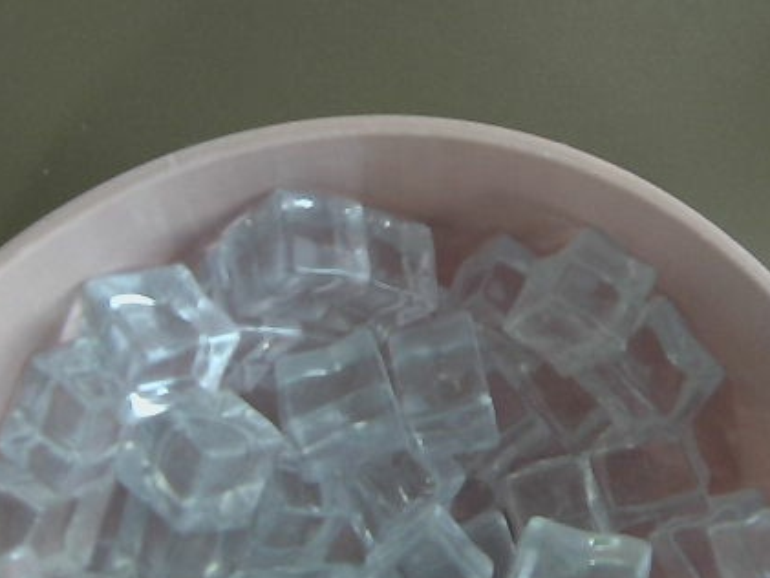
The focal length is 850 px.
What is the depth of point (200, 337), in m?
0.170
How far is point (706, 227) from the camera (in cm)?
16.0
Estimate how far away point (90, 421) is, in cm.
16.9
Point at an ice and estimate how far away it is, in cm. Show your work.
Position in the image: (575, 313)
Edge pixels: (544, 356), (619, 248)
Size in pixels = sqrt((619 - 544)^2 + (356 - 248)^2) = 131 px
Actual size: about 3.0 cm
Depth = focal length * actual size / size in pixels = 850 * 3.0 / 131 = 19.5 cm
